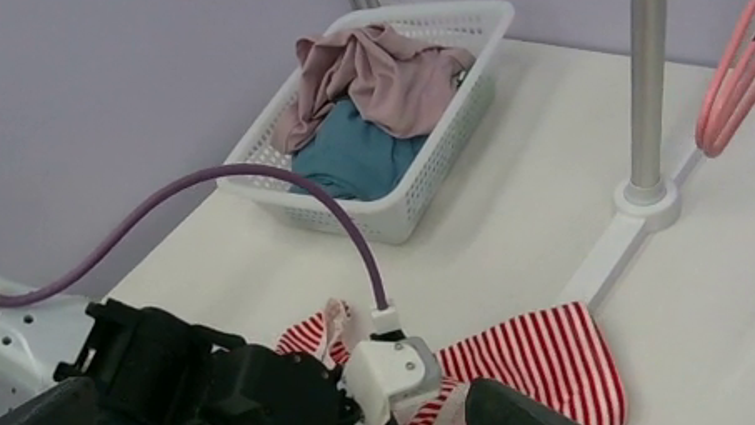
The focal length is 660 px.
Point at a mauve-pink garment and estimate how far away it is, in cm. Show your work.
Position in the image: (402, 79)
Endpoints: (364, 27), (376, 123)
Size in pixels = sqrt((376 - 364)**2 + (123 - 27)**2) = 97 px
Actual size ~ 11.1 cm
Distance = focal length * actual size / size in pixels = 660 * 11.1 / 97 = 75.5 cm
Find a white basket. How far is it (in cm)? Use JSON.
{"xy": [465, 24], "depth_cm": 80.4}
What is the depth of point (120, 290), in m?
0.918
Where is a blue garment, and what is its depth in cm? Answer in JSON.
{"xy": [350, 157], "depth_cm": 74.7}
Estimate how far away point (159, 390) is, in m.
0.395
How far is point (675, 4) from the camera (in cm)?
68.6
